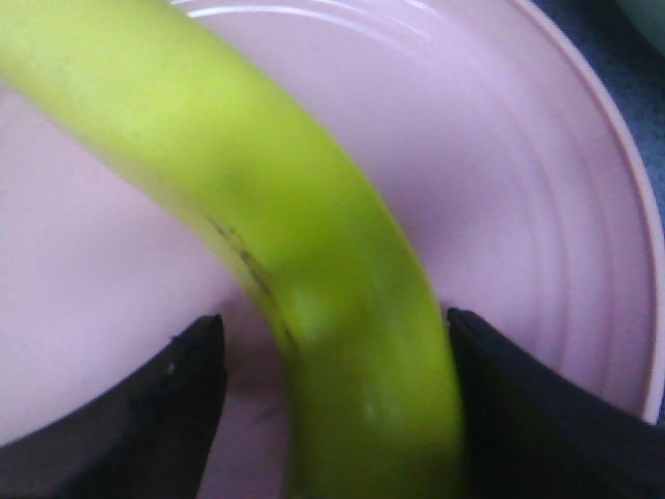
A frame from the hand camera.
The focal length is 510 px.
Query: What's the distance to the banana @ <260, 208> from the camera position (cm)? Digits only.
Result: 10.0
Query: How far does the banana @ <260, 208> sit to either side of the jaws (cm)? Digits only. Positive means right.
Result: -1.4
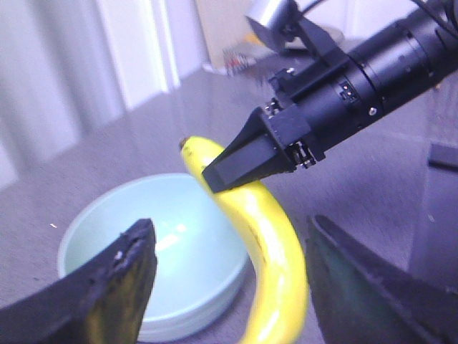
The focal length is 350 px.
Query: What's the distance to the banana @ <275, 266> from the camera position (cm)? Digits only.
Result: 23.0
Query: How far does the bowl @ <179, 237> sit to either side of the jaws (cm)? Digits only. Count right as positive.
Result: -6.0
